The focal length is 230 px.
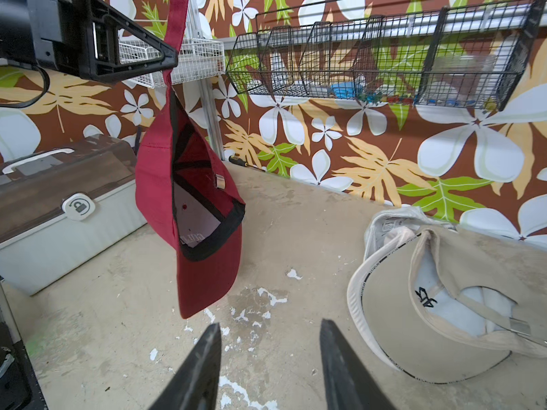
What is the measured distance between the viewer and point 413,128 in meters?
0.56

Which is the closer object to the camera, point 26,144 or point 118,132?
point 26,144

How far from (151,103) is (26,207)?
1.480 feet

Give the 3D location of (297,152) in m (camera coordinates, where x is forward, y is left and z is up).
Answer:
(0.784, -0.083, 0.165)

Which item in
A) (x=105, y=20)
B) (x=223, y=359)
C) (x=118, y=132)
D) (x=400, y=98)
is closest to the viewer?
(x=105, y=20)

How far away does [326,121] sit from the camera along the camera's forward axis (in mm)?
676

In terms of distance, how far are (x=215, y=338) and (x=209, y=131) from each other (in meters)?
0.95

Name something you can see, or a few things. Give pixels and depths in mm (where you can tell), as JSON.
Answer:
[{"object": "tabletop", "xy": [296, 248], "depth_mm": 536}, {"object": "buckle", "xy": [219, 181]}, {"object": "red cap", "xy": [197, 227]}]

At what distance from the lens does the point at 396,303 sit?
0.36 metres

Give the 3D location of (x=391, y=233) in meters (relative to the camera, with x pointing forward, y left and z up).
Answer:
(0.400, -0.202, -0.046)

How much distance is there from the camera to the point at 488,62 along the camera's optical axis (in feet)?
1.33

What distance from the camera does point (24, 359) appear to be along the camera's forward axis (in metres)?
0.38

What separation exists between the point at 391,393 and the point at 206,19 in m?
0.98

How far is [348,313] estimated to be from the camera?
1.324 feet

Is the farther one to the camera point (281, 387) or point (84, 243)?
point (84, 243)

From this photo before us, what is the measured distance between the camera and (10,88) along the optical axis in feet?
1.61

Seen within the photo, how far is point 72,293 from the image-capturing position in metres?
0.47

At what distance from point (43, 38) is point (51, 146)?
55.0 centimetres
